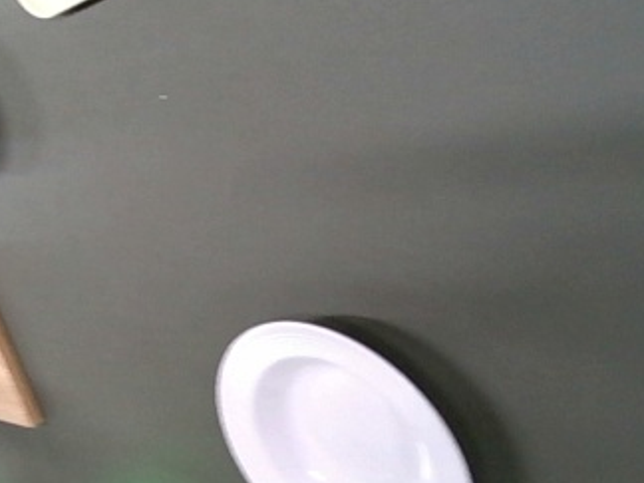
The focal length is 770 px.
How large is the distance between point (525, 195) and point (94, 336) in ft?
1.590

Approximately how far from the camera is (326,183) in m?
0.503

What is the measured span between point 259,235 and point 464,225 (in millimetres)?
163

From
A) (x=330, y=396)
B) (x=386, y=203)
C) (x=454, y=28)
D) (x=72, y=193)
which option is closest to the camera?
(x=454, y=28)

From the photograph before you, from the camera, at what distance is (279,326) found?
0.533 m

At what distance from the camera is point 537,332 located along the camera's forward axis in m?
0.455

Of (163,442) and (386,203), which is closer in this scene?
(386,203)

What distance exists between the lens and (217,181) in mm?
561

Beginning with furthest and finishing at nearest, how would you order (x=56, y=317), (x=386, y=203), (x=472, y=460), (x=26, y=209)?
(x=56, y=317), (x=26, y=209), (x=472, y=460), (x=386, y=203)

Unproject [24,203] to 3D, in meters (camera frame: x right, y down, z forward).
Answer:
(-0.289, -0.037, 0.730)

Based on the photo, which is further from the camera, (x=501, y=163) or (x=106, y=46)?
(x=106, y=46)

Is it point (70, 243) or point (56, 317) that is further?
point (56, 317)

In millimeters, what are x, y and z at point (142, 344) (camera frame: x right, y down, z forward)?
(-168, 97, 706)

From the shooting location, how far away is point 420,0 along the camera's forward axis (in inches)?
16.46

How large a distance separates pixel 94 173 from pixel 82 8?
13.8cm

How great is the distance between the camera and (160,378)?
71.0 cm

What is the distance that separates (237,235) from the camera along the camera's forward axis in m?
0.572

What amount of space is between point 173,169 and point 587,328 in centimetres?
31.7

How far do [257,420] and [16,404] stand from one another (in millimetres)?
435

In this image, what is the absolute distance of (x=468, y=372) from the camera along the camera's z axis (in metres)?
0.496

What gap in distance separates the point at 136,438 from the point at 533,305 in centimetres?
49.1

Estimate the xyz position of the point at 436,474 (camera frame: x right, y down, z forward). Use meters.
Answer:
(0.075, 0.154, 0.508)

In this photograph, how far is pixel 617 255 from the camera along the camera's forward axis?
0.410 m
